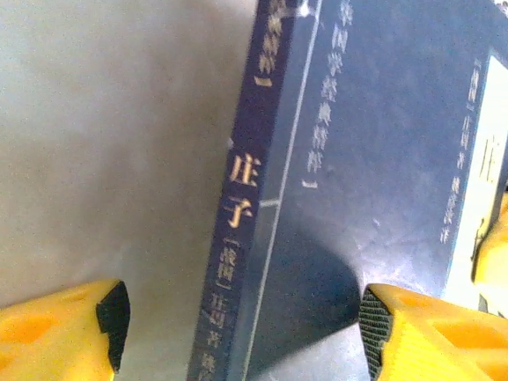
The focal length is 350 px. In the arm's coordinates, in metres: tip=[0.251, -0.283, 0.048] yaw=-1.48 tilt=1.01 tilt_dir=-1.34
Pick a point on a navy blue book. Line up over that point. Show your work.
Navy blue book: at (385, 94)
Spot straight below the gripper: (244, 299)
Offset right in the image ≈ 0.026 m
Offset up in the image ≈ 0.054 m
Image right, in the arm's axes = (cos(yaw), sin(yaw)) = (cos(-1.48), sin(-1.48)) = (0.091, -0.996)
Image up, in the arm's axes = (-sin(yaw), cos(yaw)) = (0.996, 0.091)
Move = offset right * image right + offset up * image up = 0.026 * (0.091, -0.996) + 0.054 * (0.996, 0.091) = (0.056, -0.021) m
New position = tip + move = (0.251, -0.283) + (0.056, -0.021) = (0.307, -0.304) m
Distance to move = sqrt(0.056^2 + (-0.021)^2) = 0.060 m
Lined up before the move (within 0.02 m)? 0.060 >= 0.02, so no
